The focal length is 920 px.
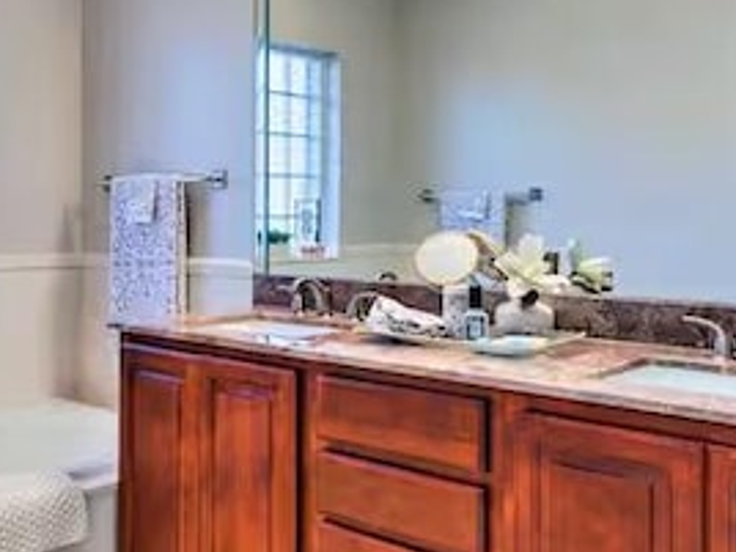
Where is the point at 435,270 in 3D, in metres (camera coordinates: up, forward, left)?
(0.02, 2.33, -0.16)

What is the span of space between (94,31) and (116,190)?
654 mm

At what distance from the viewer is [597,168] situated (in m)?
2.26

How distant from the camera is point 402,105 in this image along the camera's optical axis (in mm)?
2608

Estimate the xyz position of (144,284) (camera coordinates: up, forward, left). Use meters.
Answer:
(-0.03, 3.04, 0.76)

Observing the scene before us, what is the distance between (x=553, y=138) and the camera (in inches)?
91.7

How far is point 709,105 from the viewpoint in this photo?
2.11 metres

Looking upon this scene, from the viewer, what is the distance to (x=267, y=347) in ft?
6.94

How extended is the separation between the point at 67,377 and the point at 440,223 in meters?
1.69

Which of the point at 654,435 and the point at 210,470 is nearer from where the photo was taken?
the point at 654,435

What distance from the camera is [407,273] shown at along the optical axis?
2592mm

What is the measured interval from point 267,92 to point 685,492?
5.68 ft

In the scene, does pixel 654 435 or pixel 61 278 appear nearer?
pixel 654 435

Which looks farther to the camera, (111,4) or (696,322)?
(111,4)

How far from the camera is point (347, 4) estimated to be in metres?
2.68

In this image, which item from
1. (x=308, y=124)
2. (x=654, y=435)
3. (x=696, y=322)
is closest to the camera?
(x=654, y=435)

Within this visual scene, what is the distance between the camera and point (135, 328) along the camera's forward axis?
244 centimetres

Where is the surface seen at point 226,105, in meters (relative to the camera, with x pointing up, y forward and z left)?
(0.54, 2.88, 0.46)

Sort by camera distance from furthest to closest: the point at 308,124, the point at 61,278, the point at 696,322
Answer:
the point at 61,278, the point at 308,124, the point at 696,322

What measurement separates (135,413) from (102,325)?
0.97 meters

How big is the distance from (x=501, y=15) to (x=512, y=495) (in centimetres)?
127

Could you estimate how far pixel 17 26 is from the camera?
10.3ft

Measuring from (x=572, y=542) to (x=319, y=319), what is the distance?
1.12 metres
